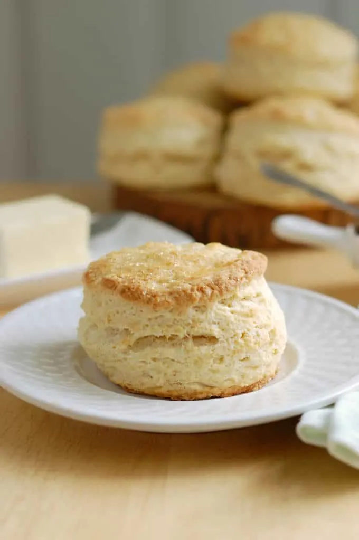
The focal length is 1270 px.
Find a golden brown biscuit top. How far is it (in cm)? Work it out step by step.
Location: (173, 273)
Opposite edges: (83, 277), (266, 266)
Span in pixels = sqrt((266 - 83)^2 + (277 - 266)^2) = 183 px
Actual span: about 6.3 cm
Distance from the camera = focal length * actual span / span in pixels = 1270 * 6.3 / 183 = 43.7 cm
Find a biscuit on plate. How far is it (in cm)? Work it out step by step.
Location: (182, 320)
Opposite edges: (83, 307), (285, 334)
Span in pixels = sqrt((285 - 83)^2 + (334 - 307)^2) = 204 px
Actual span: about 6.8 cm
Distance from the camera = focal length * actual span / span in pixels = 1270 * 6.8 / 204 = 42.3 cm
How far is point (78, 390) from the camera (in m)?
0.422
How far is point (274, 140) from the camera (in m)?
0.641
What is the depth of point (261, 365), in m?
0.430
